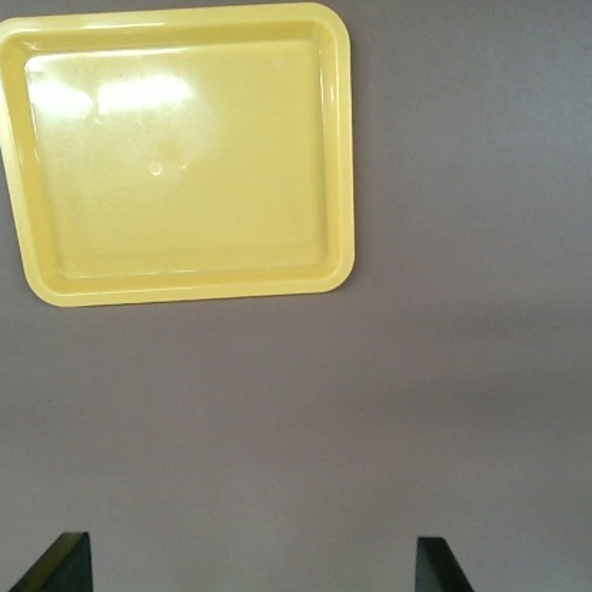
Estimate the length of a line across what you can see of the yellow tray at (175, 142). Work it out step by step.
True size ≈ 33.4 cm
Opposite edges: (4, 164), (351, 146)
Size in the image = √((351 − 4)² + (164 − 146)²) = 347 px
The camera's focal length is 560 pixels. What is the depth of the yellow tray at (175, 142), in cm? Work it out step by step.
Depth = focal length × true size / size in the image = 560 × 33.4 / 347 = 53.9 cm
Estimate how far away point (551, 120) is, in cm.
55.1
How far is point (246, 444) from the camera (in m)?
0.65
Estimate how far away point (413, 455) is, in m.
0.65
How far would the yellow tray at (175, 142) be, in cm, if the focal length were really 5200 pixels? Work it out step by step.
Depth = focal length × true size / size in the image = 5200 × 33.4 / 347 = 500.5 cm
